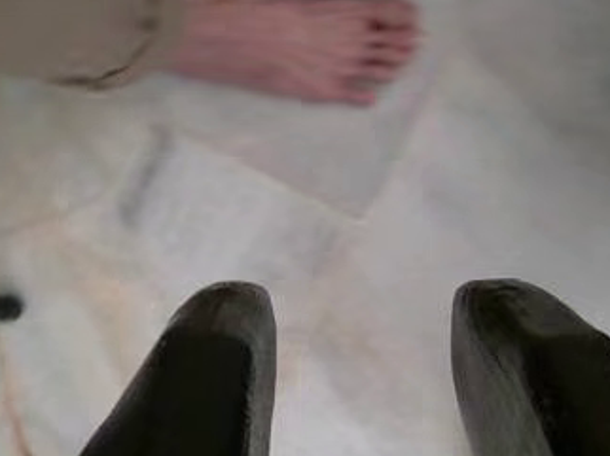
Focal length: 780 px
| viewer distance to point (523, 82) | 663 mm |
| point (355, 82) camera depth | 671 mm |
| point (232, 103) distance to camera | 700 mm |
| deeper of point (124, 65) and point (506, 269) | point (506, 269) |
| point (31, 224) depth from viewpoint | 730 mm |
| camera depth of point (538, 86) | 661 mm |
